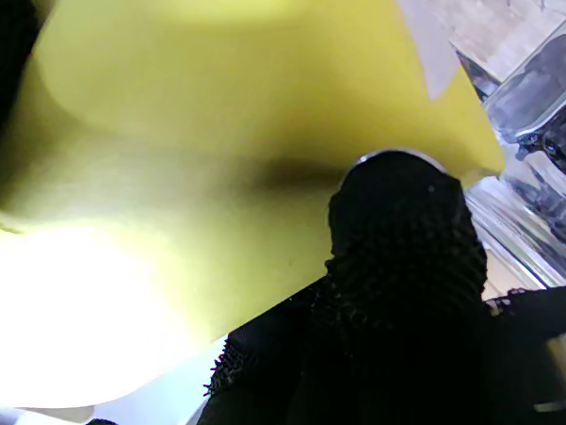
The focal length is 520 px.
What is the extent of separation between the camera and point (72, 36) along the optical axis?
0.08 metres

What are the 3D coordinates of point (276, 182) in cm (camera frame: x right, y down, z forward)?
(-0.1, -0.6, 9.9)

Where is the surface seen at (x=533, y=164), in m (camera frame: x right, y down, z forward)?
(0.070, -0.013, 0.136)

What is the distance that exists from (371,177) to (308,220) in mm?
27

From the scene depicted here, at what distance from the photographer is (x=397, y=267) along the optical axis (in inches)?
2.80

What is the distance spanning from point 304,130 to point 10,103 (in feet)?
0.16

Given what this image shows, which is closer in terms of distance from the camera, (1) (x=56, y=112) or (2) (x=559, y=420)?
(2) (x=559, y=420)

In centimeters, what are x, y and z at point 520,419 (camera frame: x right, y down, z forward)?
(2.8, 2.4, 5.7)

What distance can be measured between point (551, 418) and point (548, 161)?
9.5 cm

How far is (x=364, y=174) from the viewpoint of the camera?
0.264 ft

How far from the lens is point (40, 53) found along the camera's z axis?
3.36 inches

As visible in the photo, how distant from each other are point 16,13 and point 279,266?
0.06m

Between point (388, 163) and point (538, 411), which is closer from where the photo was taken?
point (538, 411)

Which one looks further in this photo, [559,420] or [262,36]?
[262,36]

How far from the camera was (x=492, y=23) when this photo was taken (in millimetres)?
423

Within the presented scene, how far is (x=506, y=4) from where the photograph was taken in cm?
37.4

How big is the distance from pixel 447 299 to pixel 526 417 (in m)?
0.02

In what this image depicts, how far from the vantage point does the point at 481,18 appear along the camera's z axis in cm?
43.5

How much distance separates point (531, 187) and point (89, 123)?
11.3 centimetres

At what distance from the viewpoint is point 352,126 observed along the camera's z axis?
0.09 m

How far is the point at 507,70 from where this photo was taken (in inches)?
19.15
